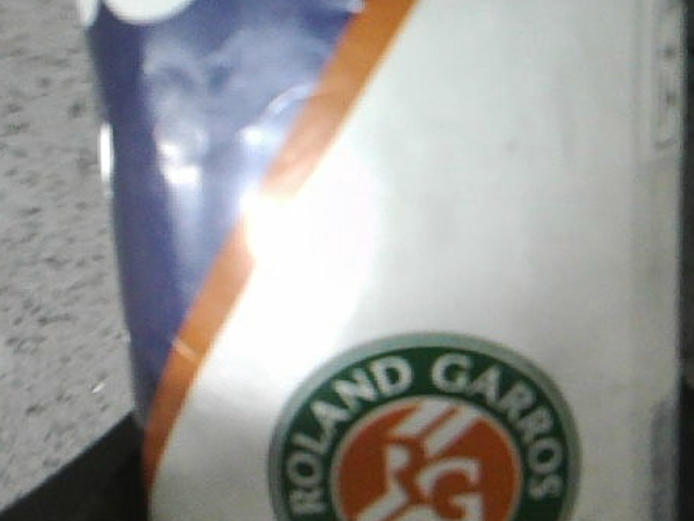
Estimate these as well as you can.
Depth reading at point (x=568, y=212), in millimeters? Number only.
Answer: 67
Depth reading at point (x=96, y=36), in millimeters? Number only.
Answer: 74
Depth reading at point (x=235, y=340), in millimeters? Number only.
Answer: 73
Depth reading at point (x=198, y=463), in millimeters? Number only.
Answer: 77
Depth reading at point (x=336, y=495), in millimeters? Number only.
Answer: 73
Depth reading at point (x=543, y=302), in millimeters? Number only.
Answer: 69
